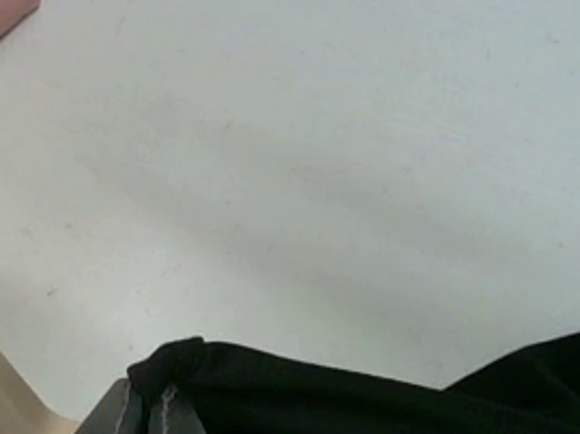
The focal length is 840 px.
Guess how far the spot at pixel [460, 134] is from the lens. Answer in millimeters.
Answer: 499
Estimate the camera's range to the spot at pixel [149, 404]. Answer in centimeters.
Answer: 12.8
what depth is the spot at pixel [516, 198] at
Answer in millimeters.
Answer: 477
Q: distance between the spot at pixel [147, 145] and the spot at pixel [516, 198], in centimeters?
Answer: 22.5
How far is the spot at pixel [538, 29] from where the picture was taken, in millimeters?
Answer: 517
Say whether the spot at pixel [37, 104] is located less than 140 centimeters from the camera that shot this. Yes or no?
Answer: Yes
